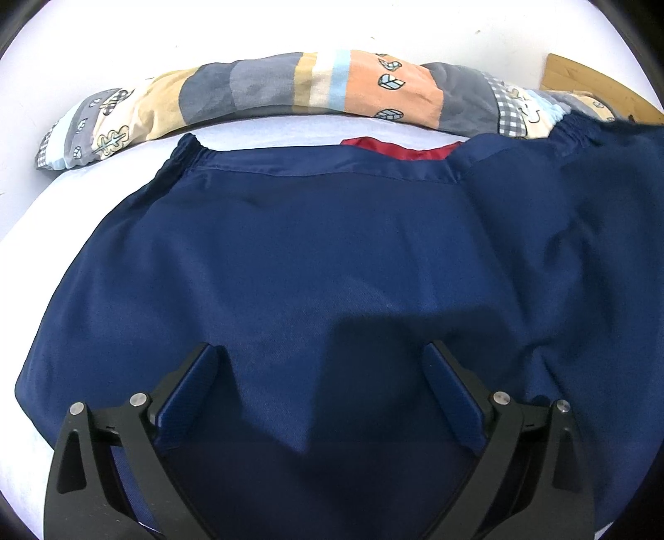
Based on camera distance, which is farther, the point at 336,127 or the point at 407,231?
the point at 336,127

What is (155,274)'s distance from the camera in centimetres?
13.3

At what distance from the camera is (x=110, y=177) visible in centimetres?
31.8

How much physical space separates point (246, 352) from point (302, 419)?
4.0 centimetres

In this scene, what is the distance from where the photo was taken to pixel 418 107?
0.36 m

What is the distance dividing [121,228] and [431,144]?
0.41 meters

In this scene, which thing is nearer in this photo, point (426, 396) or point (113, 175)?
point (426, 396)

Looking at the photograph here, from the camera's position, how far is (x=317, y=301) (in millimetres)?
123

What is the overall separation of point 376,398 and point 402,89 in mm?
458

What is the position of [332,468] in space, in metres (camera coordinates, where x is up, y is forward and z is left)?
(-0.078, 0.080, -0.005)

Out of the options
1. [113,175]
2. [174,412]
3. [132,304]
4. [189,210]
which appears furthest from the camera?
[113,175]

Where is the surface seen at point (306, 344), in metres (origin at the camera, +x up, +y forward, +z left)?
(-0.032, 0.113, 0.006)

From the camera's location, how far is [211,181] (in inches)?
7.93

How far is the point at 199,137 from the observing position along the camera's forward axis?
37.5 cm

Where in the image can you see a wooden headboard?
(581, 83)

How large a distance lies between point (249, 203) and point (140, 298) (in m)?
0.10

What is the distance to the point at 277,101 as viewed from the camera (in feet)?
1.25

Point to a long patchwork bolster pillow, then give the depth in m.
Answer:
(324,89), 0.360 m

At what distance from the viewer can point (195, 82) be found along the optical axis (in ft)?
1.13
